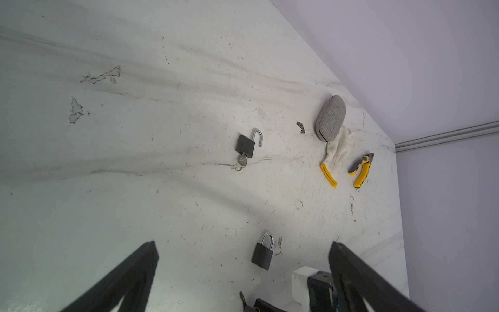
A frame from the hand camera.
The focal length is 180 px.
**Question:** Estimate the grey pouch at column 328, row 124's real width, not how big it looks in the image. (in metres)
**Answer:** Approx. 0.065 m.

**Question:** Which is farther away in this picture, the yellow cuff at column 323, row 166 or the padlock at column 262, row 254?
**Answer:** The yellow cuff.

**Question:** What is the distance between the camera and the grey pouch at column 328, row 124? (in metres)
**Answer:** Approx. 0.432 m.

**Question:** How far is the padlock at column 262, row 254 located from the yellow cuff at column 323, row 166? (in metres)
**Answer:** Approx. 0.251 m.

